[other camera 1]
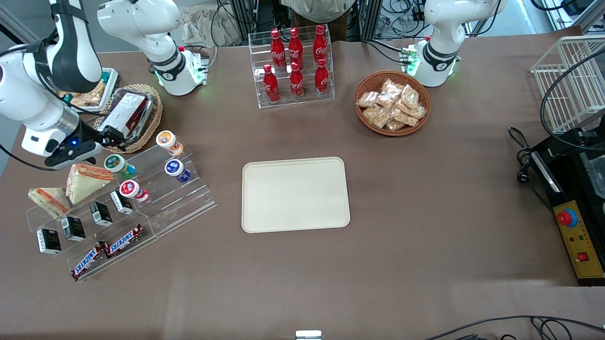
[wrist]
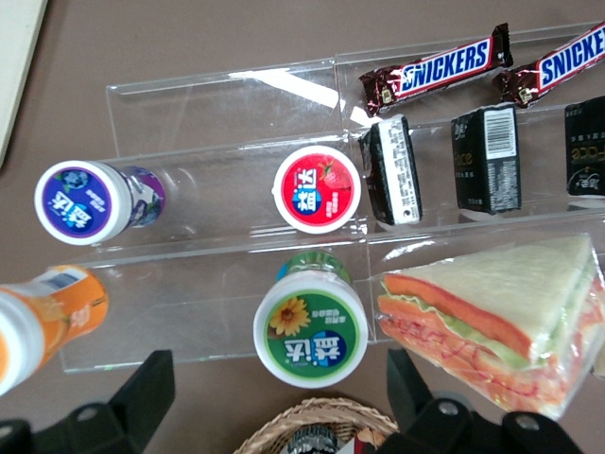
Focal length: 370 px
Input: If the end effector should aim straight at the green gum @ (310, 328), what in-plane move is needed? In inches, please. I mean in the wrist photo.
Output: 0.5in to the right and 0.1in up should do it.
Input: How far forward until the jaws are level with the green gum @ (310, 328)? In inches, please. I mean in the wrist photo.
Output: Roughly 0.8in ahead of the tips.
